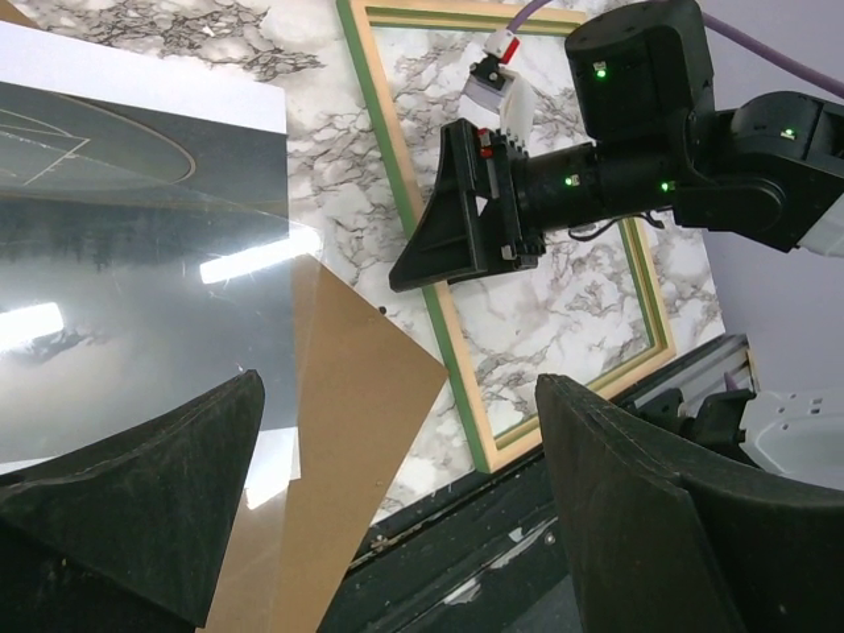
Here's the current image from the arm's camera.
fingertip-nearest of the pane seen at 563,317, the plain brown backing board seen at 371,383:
plain brown backing board
